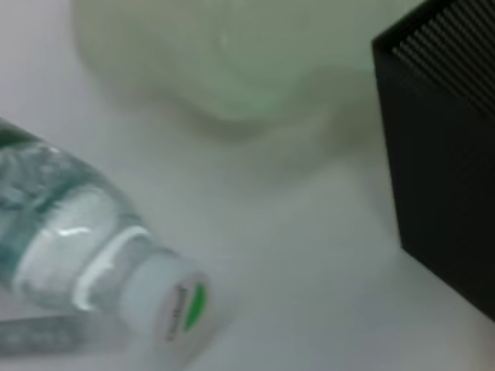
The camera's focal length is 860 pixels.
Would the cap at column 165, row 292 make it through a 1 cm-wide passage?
no
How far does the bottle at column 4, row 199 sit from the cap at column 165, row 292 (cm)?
7.7 cm
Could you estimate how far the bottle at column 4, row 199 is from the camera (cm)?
32.8 cm
